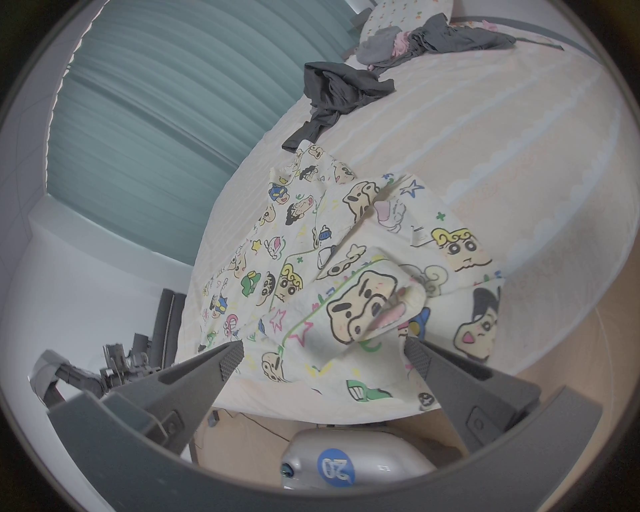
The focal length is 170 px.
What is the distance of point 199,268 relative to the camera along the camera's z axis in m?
0.768

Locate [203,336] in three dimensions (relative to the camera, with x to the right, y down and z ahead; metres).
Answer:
(-0.294, 0.203, 0.358)

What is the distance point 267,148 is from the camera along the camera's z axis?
724mm

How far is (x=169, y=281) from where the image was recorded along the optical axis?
179.6 cm

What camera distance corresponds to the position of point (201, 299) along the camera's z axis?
530mm

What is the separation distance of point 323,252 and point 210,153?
1709 millimetres

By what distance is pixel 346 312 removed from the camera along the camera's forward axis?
0.371ft

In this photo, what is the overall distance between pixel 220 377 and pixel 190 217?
2.228 meters

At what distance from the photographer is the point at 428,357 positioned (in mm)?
67

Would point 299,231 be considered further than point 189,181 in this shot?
No

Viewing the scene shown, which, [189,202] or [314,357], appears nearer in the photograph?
[314,357]

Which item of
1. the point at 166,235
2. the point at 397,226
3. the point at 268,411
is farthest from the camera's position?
the point at 166,235

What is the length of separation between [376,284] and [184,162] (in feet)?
6.282

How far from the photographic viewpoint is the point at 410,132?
0.614ft

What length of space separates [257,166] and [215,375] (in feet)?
2.615

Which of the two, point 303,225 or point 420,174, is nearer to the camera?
point 420,174

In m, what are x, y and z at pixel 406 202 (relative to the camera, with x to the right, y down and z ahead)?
(0.080, -0.049, 0.147)

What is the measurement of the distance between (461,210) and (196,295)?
812mm

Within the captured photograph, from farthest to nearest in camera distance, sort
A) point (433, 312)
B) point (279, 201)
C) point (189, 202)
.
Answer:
1. point (189, 202)
2. point (279, 201)
3. point (433, 312)

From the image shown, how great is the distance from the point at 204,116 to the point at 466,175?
1741 millimetres

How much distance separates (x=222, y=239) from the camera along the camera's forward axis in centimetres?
59.9

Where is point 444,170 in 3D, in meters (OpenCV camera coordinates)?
(0.125, -0.086, 0.139)

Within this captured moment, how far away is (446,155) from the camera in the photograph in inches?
5.58
